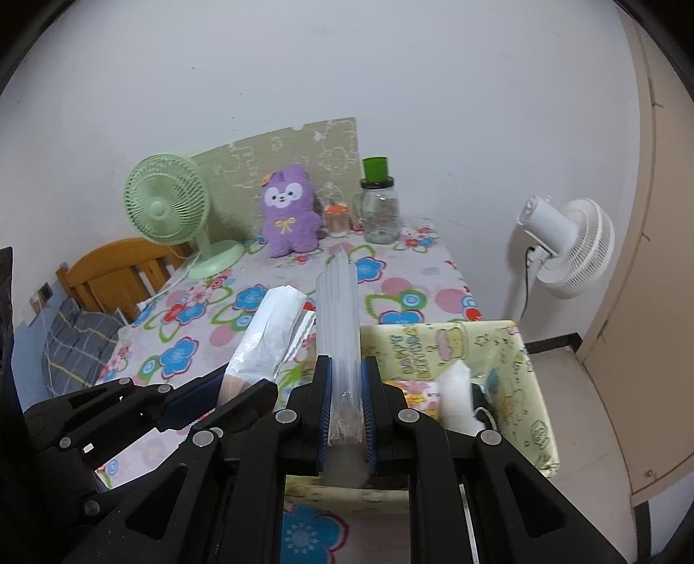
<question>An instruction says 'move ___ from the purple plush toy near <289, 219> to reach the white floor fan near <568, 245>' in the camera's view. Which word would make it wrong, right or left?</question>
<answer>left</answer>
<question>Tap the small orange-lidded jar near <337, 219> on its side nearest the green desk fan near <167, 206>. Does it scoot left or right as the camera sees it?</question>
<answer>right</answer>
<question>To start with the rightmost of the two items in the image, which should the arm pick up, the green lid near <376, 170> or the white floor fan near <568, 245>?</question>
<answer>the white floor fan</answer>
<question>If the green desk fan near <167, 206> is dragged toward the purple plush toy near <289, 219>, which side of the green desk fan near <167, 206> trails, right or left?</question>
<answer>left</answer>
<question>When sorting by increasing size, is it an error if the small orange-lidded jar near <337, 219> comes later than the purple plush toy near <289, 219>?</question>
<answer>yes</answer>
